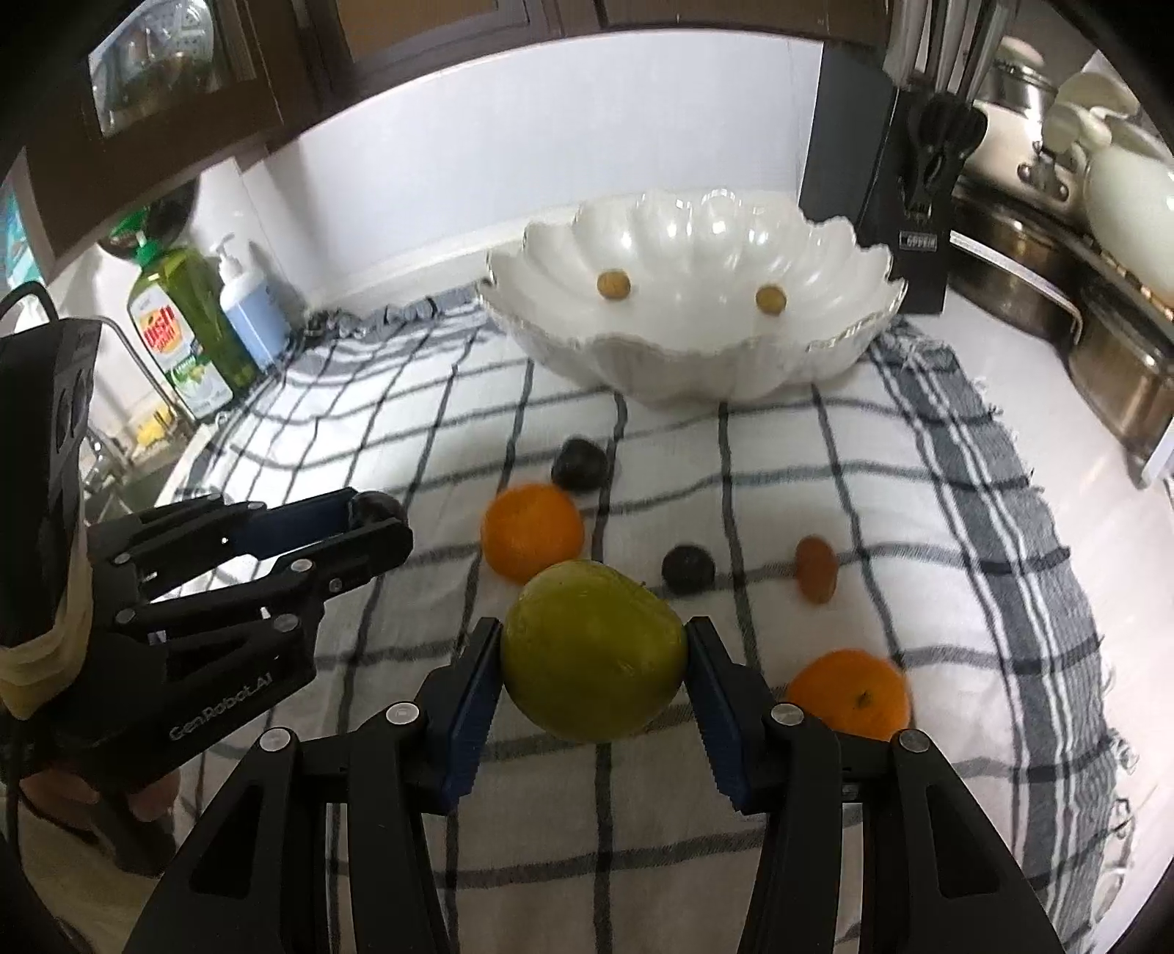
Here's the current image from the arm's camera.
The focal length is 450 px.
- Width across the yellow-green fruit at (593, 654), please. Report lengths in cm. A rough figure will do.
- The yellow-green fruit at (593, 654): about 5 cm.
- Who is nearer to the camera, the checked cloth at (572, 849) or the yellow-green fruit at (593, 654)?
- The yellow-green fruit.
